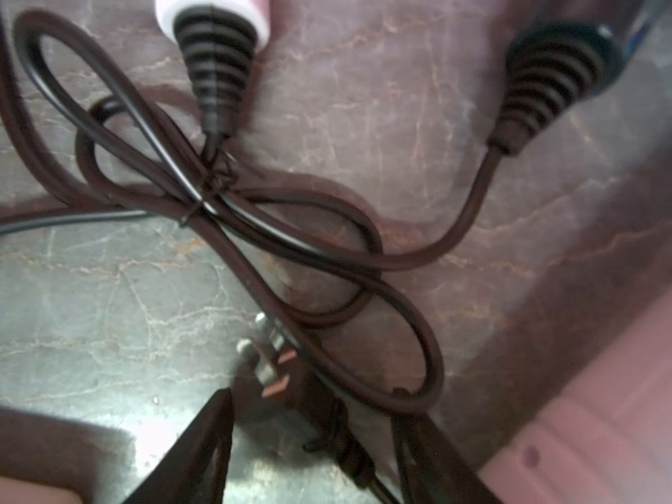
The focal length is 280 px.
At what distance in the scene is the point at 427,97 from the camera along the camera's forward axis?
10.9 centimetres

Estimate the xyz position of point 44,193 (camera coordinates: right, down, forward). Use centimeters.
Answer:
(-10.3, -1.9, 9.0)

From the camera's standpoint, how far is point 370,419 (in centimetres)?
10.5

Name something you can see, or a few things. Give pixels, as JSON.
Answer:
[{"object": "black two-pin plug", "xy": [284, 371]}]

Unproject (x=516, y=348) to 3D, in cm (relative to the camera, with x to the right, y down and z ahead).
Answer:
(6.7, 3.3, 11.3)

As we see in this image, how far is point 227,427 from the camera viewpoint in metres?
0.090

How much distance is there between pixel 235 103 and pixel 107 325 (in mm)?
84

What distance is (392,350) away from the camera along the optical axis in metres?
0.107

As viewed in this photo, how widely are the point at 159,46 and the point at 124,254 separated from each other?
0.234 ft

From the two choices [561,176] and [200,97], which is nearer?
[200,97]

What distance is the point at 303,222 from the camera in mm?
102

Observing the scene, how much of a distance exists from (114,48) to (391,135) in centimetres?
10.5

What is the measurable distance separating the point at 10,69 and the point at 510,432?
219mm

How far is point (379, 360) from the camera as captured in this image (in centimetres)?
10.6

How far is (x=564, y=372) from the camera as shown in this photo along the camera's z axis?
4.54 inches

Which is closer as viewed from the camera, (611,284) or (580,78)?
(580,78)

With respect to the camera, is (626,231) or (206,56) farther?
(626,231)

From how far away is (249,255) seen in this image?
9.9 cm
